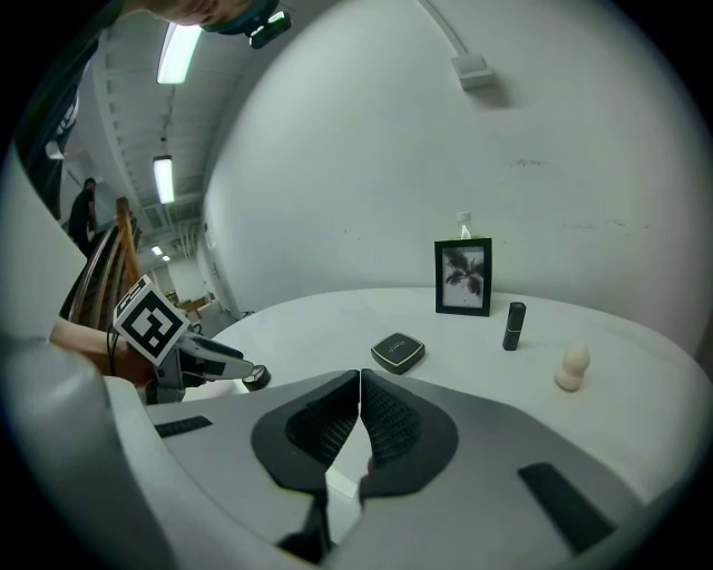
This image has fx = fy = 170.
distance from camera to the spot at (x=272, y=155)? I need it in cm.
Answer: 72.7
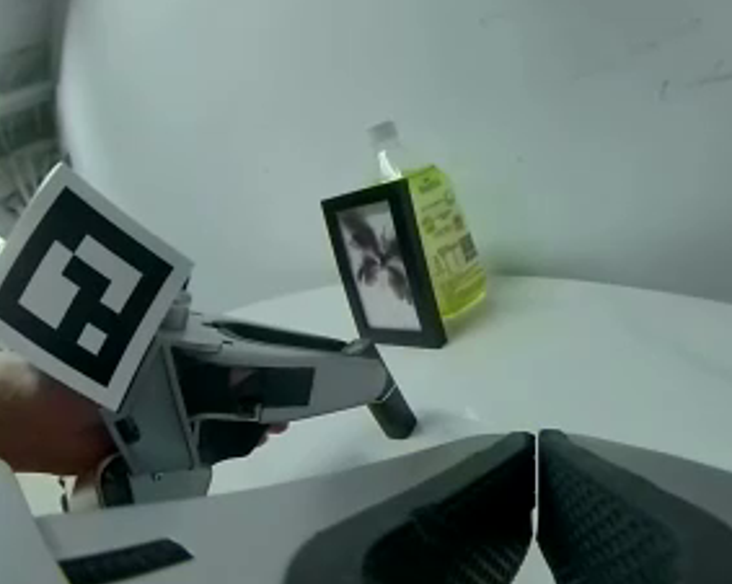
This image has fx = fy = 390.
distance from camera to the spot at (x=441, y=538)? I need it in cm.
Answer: 7.8
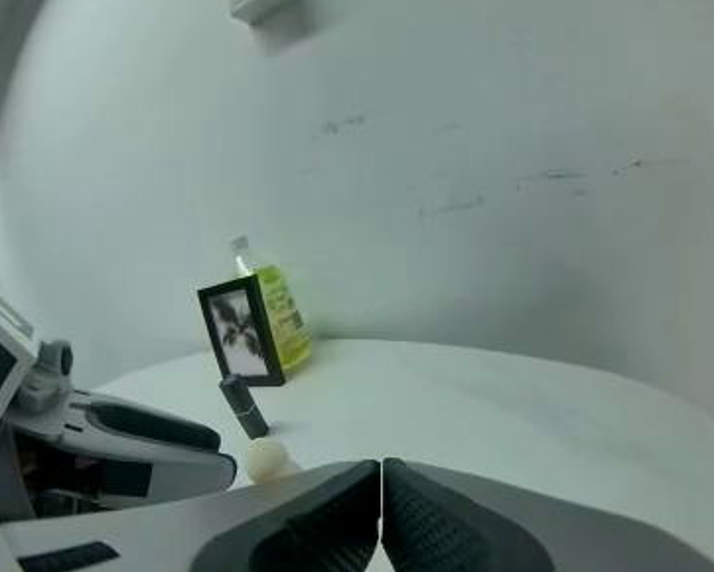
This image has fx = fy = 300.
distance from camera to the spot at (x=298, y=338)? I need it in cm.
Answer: 45.0
